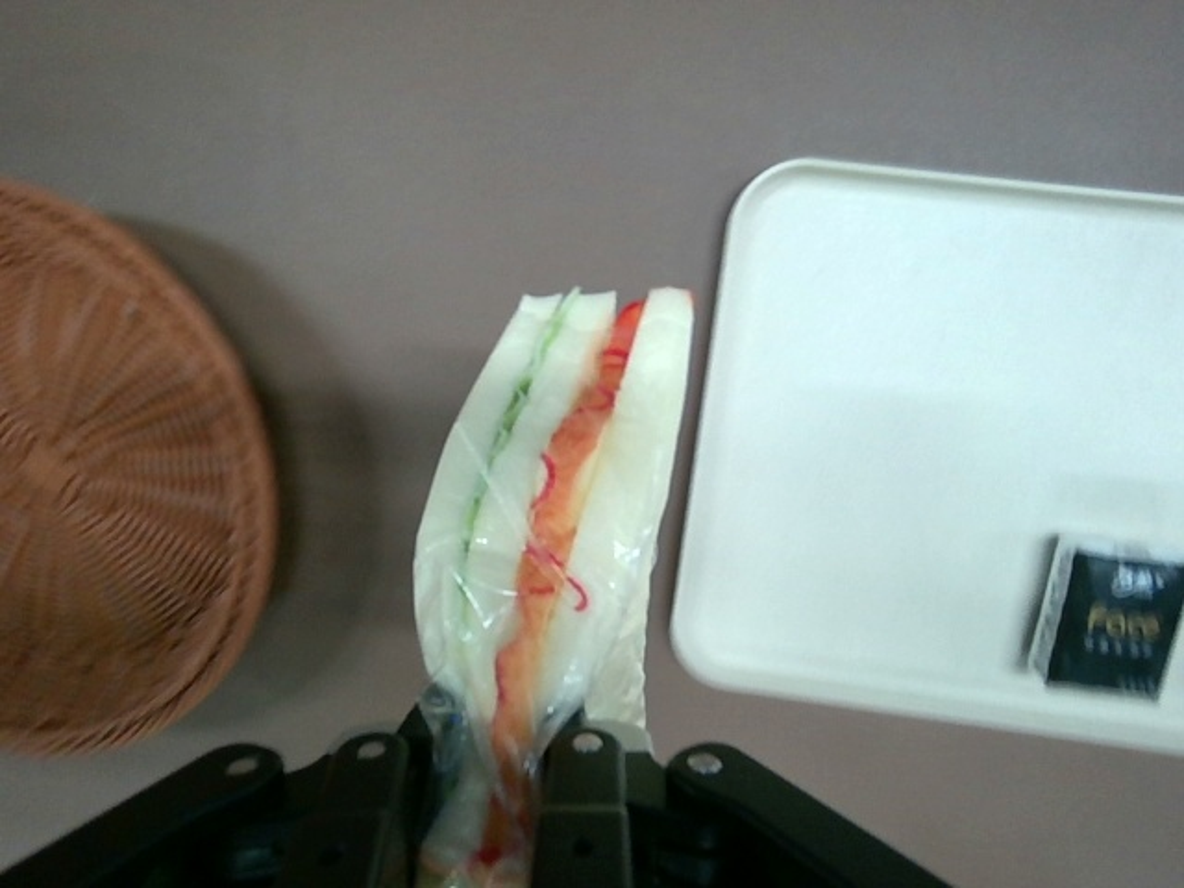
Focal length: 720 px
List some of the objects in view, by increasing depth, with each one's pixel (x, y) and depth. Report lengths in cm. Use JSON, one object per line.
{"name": "white tray", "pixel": [918, 383], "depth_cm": 35.2}
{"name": "black packet", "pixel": [1110, 615], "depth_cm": 35.4}
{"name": "brown wicker basket", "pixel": [137, 498], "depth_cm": 39.2}

